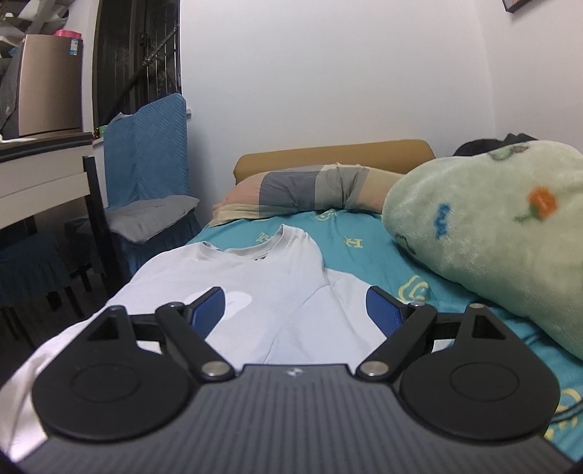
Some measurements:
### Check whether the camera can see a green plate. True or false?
False

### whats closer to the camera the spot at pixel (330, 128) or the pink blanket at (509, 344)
Pink blanket not visible

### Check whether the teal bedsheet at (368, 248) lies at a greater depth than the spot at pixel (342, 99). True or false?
False

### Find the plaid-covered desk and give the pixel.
Not in the image

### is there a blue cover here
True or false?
True

